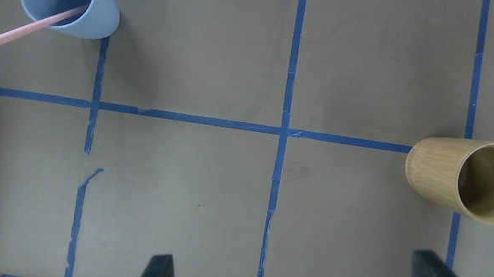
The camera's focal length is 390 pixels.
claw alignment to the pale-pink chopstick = 23.5 cm to the left, 12.5 cm up.
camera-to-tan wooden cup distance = 46.6 cm.
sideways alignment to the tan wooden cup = 24.6 cm to the right.
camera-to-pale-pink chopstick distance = 37.0 cm.
